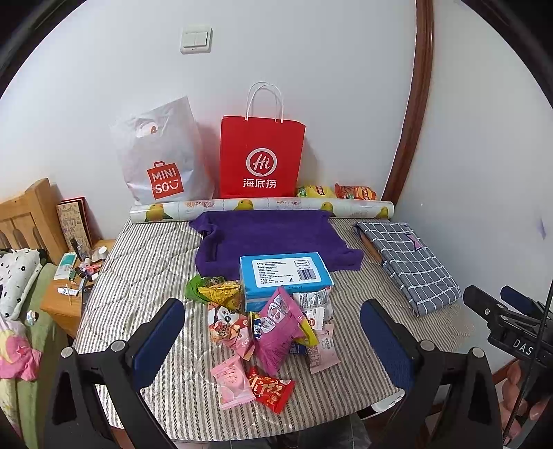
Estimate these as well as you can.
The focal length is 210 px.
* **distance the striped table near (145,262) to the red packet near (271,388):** 14 inches.
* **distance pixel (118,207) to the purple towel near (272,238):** 23 inches.
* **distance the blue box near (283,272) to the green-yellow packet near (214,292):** 5 inches.
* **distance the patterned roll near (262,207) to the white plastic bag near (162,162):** 12 inches.
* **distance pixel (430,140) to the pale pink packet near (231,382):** 36 inches.
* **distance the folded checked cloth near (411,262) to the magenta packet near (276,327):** 17 inches.
